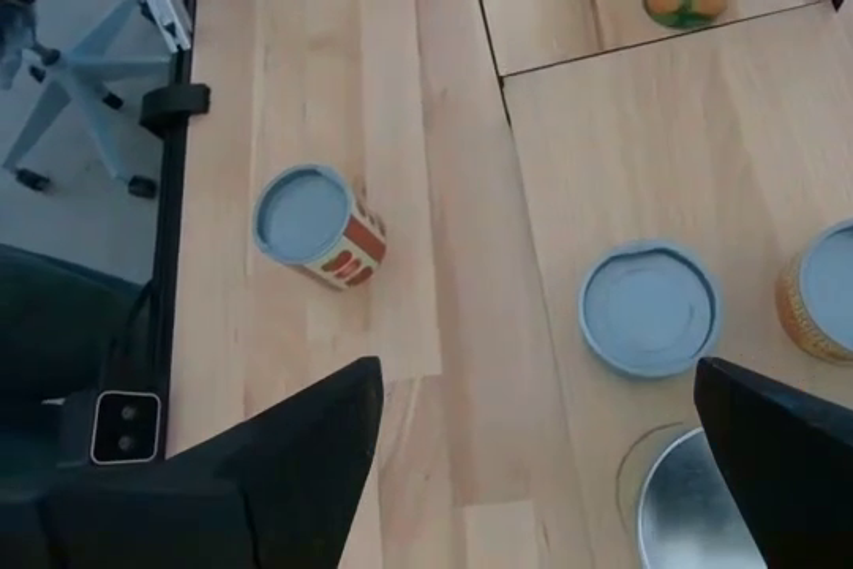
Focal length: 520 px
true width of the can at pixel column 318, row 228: 6 cm
